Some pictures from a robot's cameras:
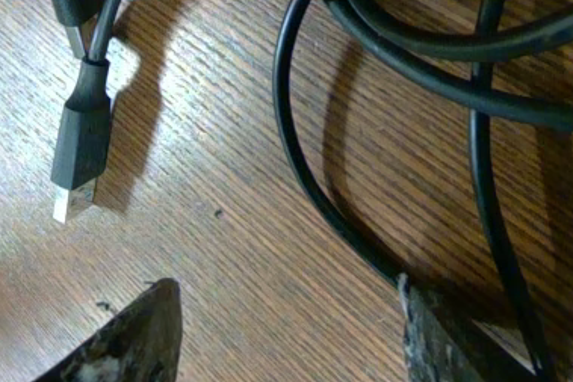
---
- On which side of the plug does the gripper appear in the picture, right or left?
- Right
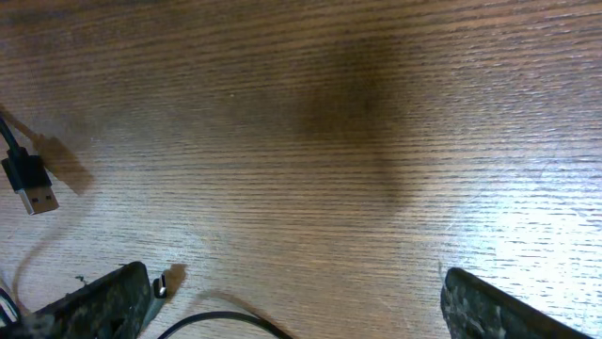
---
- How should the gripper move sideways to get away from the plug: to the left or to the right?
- Right
